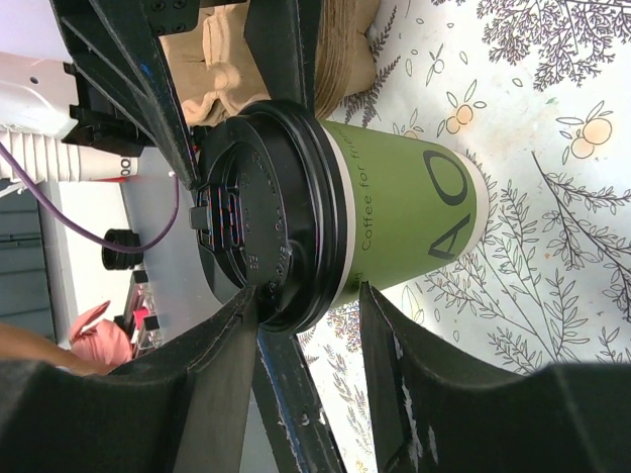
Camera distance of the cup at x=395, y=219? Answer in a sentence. The cup at x=395, y=219 appears at a camera distance of 14.8 centimetres.
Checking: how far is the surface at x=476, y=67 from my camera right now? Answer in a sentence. The distance between the camera and the surface at x=476, y=67 comes out to 19.3 centimetres.
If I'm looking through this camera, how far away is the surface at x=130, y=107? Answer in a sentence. The surface at x=130, y=107 lies at roughly 17.4 centimetres from the camera.
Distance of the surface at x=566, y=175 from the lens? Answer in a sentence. The distance from the camera to the surface at x=566, y=175 is 16.4 centimetres.
